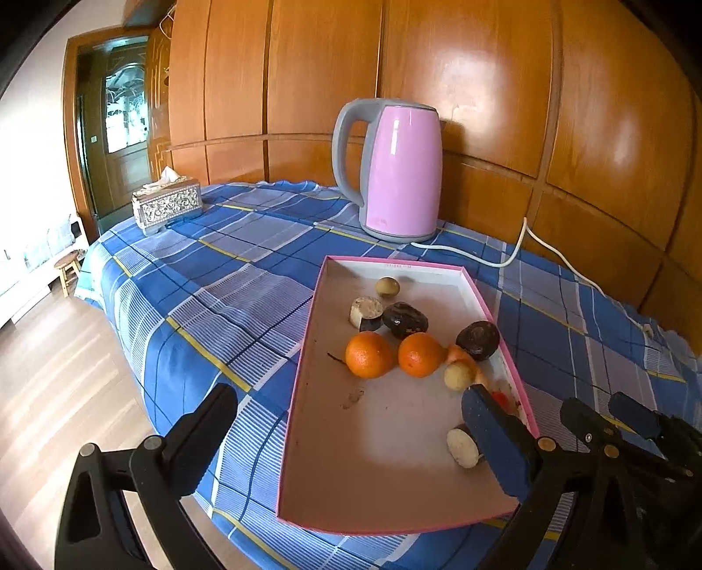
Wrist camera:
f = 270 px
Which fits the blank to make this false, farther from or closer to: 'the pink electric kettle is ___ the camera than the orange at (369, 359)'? closer to
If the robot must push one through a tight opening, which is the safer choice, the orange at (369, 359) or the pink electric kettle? the orange
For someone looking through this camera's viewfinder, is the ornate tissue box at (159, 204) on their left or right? left
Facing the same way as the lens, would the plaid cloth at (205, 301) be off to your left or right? left
